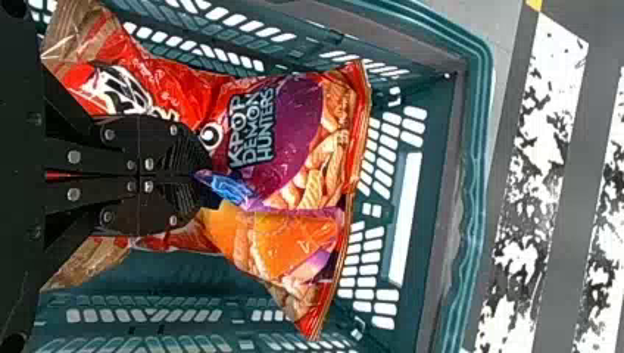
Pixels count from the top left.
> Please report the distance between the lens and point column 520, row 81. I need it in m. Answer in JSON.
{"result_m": 1.498}
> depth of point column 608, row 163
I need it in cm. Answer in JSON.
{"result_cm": 178.2}
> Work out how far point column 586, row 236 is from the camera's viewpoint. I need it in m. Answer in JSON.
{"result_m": 1.725}
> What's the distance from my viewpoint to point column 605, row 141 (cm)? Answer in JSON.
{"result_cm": 176.9}
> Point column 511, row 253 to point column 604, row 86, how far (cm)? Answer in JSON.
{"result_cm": 111.9}
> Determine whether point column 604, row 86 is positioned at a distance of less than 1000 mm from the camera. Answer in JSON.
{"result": false}
